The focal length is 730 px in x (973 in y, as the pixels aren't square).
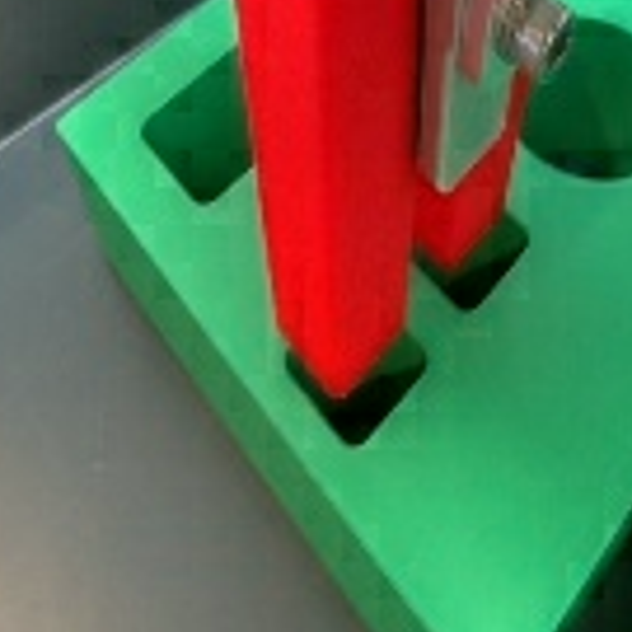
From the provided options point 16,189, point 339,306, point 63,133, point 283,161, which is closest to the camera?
point 283,161

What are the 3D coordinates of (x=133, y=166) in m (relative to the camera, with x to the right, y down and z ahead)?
(-0.052, -0.033, 0.211)

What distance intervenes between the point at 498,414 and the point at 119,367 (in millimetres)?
128

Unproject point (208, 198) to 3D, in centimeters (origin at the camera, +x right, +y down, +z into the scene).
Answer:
(-3.7, -3.1, 25.3)

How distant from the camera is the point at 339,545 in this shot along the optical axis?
17.7 centimetres

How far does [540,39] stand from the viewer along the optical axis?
0.109m

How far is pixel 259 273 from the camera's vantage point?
0.628ft

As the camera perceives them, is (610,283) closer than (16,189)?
Yes

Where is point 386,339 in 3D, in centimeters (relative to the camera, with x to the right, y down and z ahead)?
(1.7, 0.4, 18.0)

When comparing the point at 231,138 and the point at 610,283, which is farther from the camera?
the point at 231,138

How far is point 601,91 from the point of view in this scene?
23.5cm

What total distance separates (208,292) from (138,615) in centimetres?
7.1

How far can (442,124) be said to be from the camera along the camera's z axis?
0.127 m

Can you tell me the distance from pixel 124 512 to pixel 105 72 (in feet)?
0.487

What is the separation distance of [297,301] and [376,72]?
5.6 centimetres

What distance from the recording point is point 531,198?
0.193 metres

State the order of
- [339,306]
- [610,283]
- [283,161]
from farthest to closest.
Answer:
[610,283], [339,306], [283,161]

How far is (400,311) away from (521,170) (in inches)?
2.04

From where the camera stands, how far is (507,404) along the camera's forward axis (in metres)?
0.170

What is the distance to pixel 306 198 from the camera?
13.6cm

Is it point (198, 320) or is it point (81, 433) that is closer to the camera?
point (198, 320)

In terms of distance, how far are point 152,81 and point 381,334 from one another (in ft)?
0.331

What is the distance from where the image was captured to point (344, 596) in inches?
8.07
